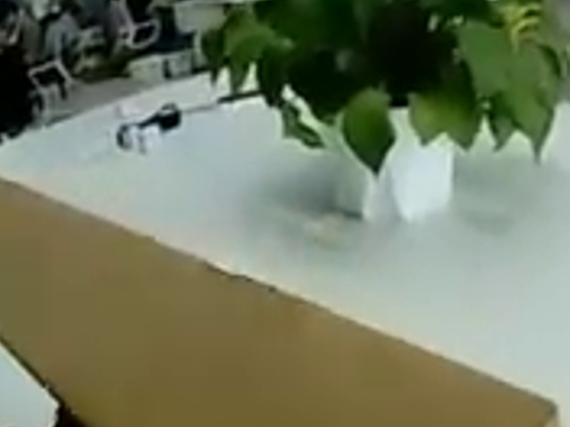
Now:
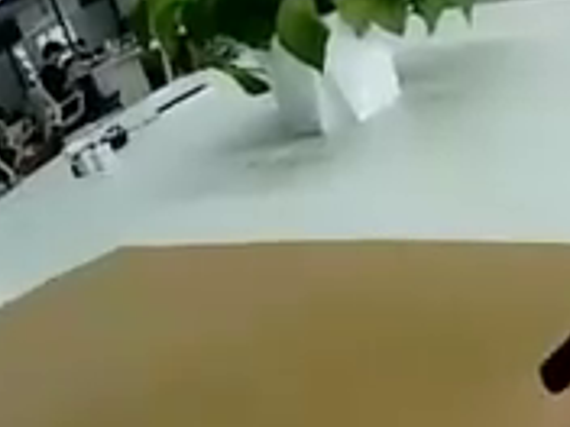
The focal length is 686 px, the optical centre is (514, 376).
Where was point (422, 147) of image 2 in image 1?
[452, 285]
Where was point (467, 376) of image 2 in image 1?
out of view
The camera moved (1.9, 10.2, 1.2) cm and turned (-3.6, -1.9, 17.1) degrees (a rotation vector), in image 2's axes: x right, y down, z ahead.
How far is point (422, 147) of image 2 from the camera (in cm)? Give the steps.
Match in image 1: (452, 285)
Lens distortion: too large to triangulate
Estimated depth ≈ 57.4 cm
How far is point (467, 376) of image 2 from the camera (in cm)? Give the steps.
Match in image 1: out of view, so can't triangulate
Estimated depth ≈ 13.9 cm
